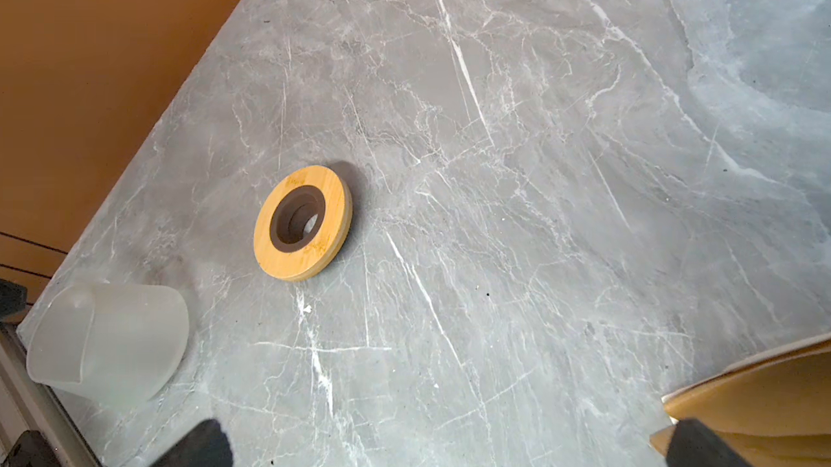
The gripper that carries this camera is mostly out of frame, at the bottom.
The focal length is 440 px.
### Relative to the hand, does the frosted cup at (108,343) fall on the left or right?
left

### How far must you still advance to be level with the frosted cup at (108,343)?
8.0 inches

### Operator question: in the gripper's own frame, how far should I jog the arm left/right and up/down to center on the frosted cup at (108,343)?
left by 10.8 inches, down by 6.8 inches

